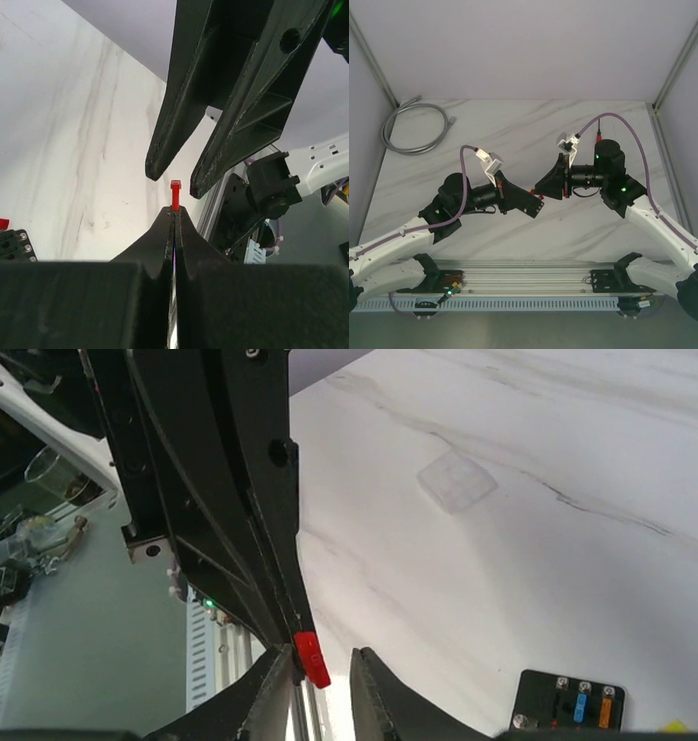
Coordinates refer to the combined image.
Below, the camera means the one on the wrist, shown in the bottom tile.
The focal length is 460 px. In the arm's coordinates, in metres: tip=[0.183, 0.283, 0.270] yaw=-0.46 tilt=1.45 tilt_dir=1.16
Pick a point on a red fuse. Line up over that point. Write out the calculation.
Red fuse: at (310, 658)
Where the gripper would land: (315, 658)
Gap right in the picture: about -0.002 m
Gap up in the picture: about 0.000 m
Picture right, in the arm's axes = (cos(yaw), sin(yaw)) = (cos(-0.46), sin(-0.46)) = (0.896, -0.444)
Picture up, in the arm's axes = (-sin(yaw), cos(yaw)) = (0.444, 0.896)
Move = gap right * picture right + gap up * picture up = -0.002 * (0.896, -0.444) + 0.000 * (0.444, 0.896) = (-0.002, 0.001) m
Goal = tip + move = (0.183, 0.283) + (-0.002, 0.001) = (0.181, 0.284) m
Length of the move = sqrt((-0.002)^2 + 0.001^2) = 0.002 m
Lined up before the move (within 0.02 m)? 0.002 < 0.02, so yes
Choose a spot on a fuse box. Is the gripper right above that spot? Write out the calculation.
Fuse box: at (567, 701)
Where the gripper would land: (315, 658)
Gap right in the picture: about 0.085 m
Gap up in the picture: about 0.048 m (measured parallel to the ground, though from here the point appears below the landing spot)
Picture right, in the arm's axes = (cos(yaw), sin(yaw)) = (cos(-0.46), sin(-0.46)) = (0.896, -0.444)
Picture up, in the arm's axes = (-sin(yaw), cos(yaw)) = (0.444, 0.896)
Move = gap right * picture right + gap up * picture up = 0.085 * (0.896, -0.444) + 0.048 * (0.444, 0.896) = (0.097, 0.005) m
Goal = tip + move = (0.183, 0.283) + (0.097, 0.005) = (0.280, 0.288) m
Length of the move = sqrt(0.097^2 + 0.005^2) = 0.097 m
Lined up (within 0.02 m)? 0.097 >= 0.02, so no
